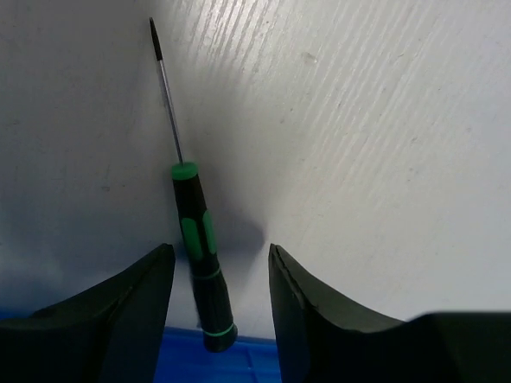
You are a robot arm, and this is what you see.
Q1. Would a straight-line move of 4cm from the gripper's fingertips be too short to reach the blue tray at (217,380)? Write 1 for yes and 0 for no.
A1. 1

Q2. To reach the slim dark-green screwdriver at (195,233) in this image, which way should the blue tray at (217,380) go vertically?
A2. up

